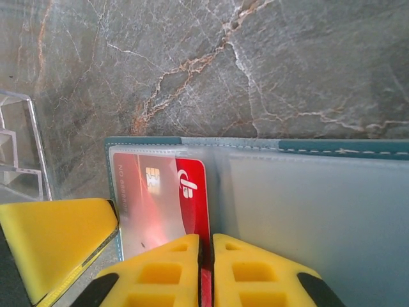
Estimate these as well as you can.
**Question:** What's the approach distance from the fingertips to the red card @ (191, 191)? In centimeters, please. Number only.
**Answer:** 0.5

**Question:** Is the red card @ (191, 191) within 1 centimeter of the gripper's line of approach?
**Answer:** No.

